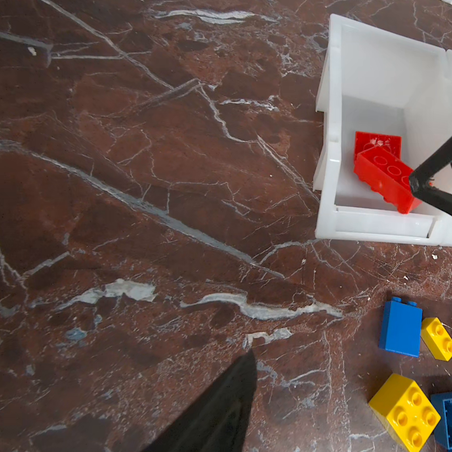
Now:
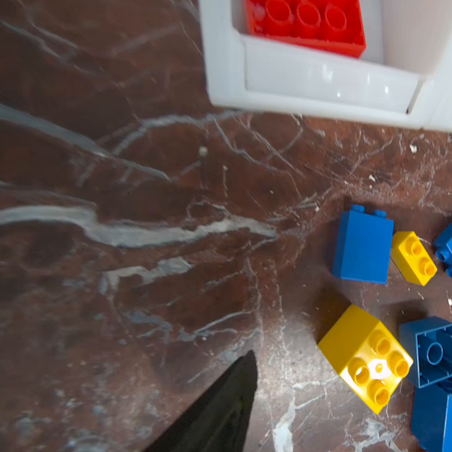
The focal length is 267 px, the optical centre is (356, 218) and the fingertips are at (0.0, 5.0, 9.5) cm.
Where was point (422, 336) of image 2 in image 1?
[448, 402]
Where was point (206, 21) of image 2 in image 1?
[322, 202]
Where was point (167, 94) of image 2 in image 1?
[288, 230]
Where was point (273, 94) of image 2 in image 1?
[349, 232]
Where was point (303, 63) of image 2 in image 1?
[367, 216]
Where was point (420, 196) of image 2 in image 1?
[442, 291]
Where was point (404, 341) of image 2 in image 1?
[434, 403]
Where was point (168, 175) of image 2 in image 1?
[284, 276]
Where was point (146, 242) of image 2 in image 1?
[269, 316]
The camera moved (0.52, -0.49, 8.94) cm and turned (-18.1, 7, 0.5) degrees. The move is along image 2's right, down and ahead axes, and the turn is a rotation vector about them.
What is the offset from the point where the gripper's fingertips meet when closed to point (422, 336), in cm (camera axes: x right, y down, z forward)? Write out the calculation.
Match in image 1: (448, 402)
Lens distortion: small, but non-square pixels can throw off triangulation
Depth by eye ≈ 18.1 cm
Right of the camera ≈ 4.4 cm
Down from the camera ≈ 7.5 cm
From the fingertips = (right, down, depth) - fingertips = (4.4, 7.5, 18.1) - (0.0, 5.0, 9.5) = (4.4, 2.5, 8.6) cm
Between the fingers? no
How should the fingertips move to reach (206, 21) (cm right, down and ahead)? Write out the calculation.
Match in image 1: (322, 202)
Lens distortion: small, but non-square pixels can throw off triangulation
Depth by eye ≈ 9.9 cm
Right of the camera ≈ -5.6 cm
Down from the camera ≈ -6.9 cm
From the fingertips = (right, down, depth) - fingertips = (-5.6, -6.9, 9.9) - (0.0, 5.0, 9.5) = (-5.6, -11.9, 0.4) cm
Between the fingers? no
